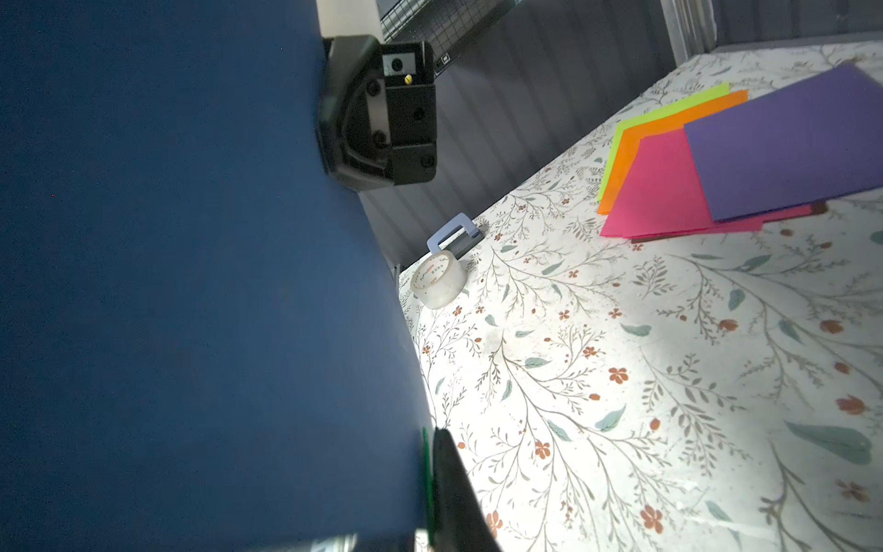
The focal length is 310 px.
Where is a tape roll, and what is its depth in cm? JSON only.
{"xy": [439, 274], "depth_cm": 53.9}
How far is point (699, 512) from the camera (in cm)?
20.1
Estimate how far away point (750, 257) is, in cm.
28.3
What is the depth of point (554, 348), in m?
0.349
